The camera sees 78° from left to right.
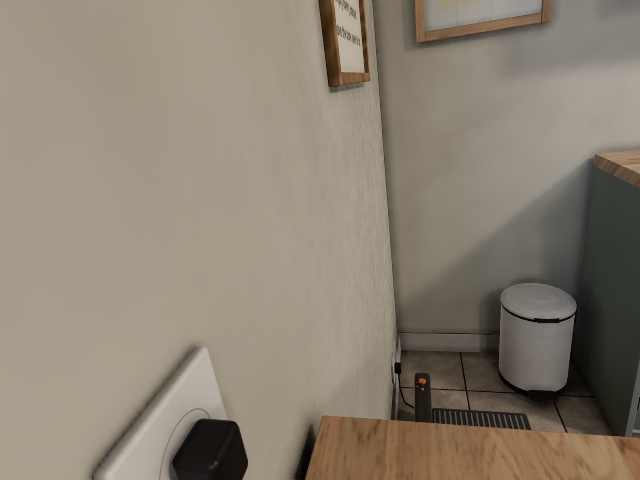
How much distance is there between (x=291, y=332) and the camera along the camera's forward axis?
0.399 meters

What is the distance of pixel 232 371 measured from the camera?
27.5cm

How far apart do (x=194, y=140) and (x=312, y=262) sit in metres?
0.269

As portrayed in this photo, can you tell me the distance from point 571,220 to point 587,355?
0.525m

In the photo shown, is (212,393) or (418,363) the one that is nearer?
(212,393)

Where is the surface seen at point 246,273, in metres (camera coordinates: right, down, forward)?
(-0.057, 0.026, 0.303)

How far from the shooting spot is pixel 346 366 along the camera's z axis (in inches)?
26.11

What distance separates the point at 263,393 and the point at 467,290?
1529 millimetres

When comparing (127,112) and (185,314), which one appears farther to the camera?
(185,314)

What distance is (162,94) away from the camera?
0.212 meters

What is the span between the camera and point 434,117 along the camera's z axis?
146.0 cm

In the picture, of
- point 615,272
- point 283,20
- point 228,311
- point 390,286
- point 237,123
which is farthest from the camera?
point 390,286

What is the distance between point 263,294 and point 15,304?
0.211 metres

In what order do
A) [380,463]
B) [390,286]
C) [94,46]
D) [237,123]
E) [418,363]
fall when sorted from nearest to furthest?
[94,46] < [237,123] < [380,463] < [390,286] < [418,363]

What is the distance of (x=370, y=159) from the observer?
3.668 ft

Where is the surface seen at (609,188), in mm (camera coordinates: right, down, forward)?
(944, -168, 1286)

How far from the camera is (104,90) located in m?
0.173

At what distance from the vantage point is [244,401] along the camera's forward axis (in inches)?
11.46

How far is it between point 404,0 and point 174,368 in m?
1.479

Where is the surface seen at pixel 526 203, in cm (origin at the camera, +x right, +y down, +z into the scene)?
(78.8, -13.9, 150.5)

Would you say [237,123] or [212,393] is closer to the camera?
[212,393]

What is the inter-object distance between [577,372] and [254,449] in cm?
172.9

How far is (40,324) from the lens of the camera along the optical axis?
0.139m
